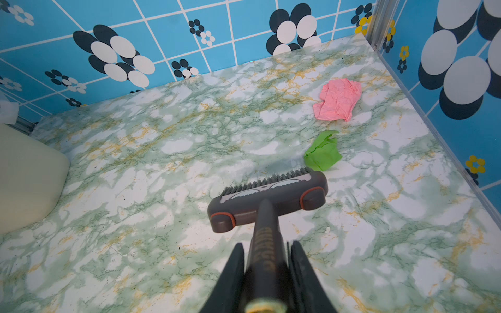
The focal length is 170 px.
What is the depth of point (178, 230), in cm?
34.0
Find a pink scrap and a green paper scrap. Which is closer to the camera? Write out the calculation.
Pink scrap: at (341, 92), depth ≈ 38.7 cm
Green paper scrap: at (322, 154), depth ≈ 33.9 cm
Depths: 33.9 < 38.7
Closer: green paper scrap
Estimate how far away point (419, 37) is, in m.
0.394
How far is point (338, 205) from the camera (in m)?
0.310
